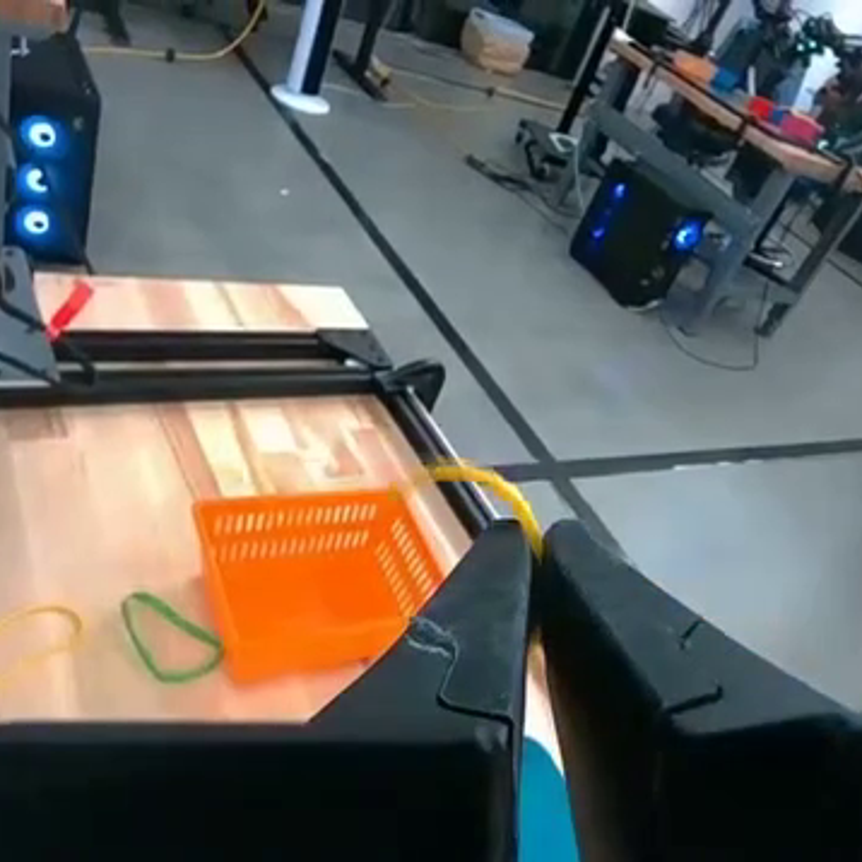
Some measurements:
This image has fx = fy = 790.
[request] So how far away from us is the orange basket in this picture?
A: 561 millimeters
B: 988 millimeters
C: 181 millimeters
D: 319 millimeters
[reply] A
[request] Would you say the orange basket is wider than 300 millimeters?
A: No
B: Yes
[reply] A
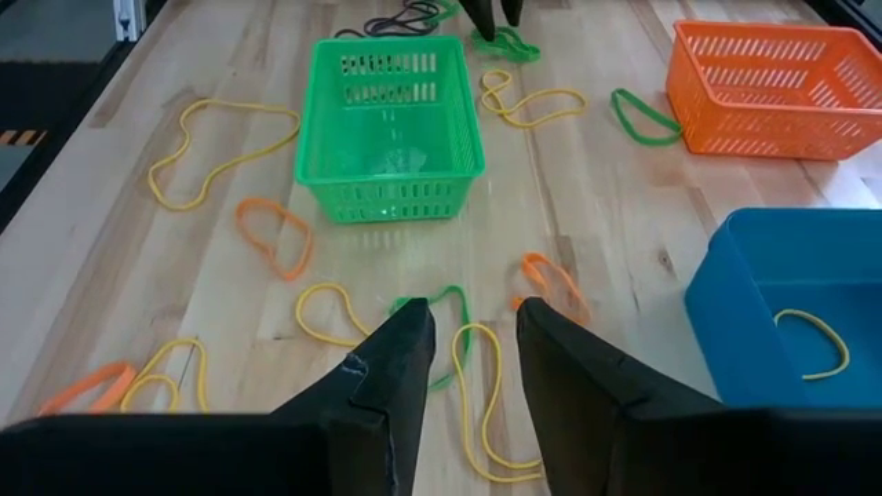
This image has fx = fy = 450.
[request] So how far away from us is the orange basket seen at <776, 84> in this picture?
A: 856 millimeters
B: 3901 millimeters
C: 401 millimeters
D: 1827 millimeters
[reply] C
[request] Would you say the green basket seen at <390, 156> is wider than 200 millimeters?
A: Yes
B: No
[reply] B
